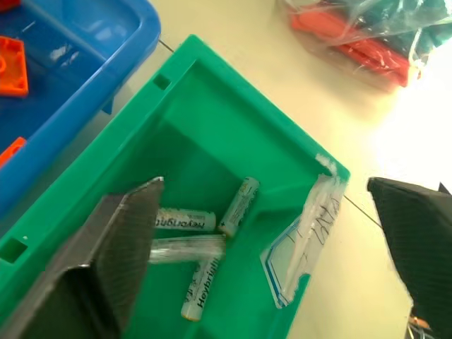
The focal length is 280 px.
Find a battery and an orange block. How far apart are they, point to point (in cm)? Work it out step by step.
Battery: pixel (228, 226), depth ≈ 21.2 cm
Orange block: pixel (13, 66), depth ≈ 17.0 cm
Difference in the image plane ≈ 17.1 cm
Depth difference = 21.2 - 17.0 = 4.2 cm
Straight-line distance = √(difference in the image plane² + depth difference²) = √(17.1² + 4.2²) = 17.6 cm
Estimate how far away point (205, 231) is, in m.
0.208
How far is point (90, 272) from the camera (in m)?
0.056
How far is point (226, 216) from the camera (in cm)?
21.8
